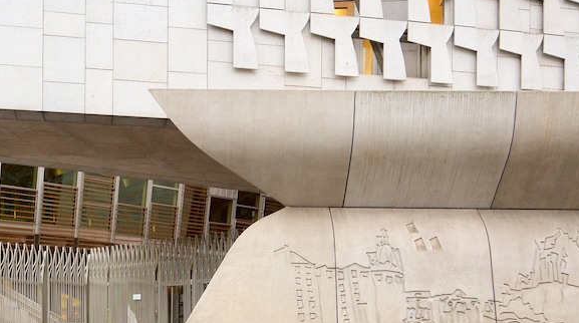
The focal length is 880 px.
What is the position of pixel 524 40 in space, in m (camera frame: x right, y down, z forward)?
(4.37, -2.26, 16.74)

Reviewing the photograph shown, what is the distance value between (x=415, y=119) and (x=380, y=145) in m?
0.67

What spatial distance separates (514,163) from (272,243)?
4047mm

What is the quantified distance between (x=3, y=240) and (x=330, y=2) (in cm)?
2142

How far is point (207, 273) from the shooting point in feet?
62.2

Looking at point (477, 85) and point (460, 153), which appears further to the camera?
point (477, 85)

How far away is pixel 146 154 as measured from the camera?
57.3 ft

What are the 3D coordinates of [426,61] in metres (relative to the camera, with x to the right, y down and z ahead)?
(2.54, -1.86, 16.55)

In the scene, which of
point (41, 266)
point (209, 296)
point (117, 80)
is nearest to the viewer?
point (209, 296)

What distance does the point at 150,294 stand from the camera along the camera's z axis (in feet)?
64.5

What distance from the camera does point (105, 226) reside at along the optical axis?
33413 millimetres

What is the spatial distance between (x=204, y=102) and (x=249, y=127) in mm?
776

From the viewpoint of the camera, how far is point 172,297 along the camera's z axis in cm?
1942

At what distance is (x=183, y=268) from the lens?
19.2 metres

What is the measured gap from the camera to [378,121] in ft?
44.4

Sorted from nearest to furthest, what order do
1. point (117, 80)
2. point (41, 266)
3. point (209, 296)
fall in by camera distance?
1. point (209, 296)
2. point (117, 80)
3. point (41, 266)

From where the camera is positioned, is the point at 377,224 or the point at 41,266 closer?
the point at 377,224

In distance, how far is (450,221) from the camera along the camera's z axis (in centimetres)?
1414

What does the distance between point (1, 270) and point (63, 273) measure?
1.84 meters

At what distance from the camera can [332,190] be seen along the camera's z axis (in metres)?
13.8

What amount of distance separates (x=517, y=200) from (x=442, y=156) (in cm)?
159

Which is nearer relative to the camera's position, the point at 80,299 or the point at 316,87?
the point at 316,87

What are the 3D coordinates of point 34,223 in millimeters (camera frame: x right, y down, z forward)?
(-9541, 2317, 32582)
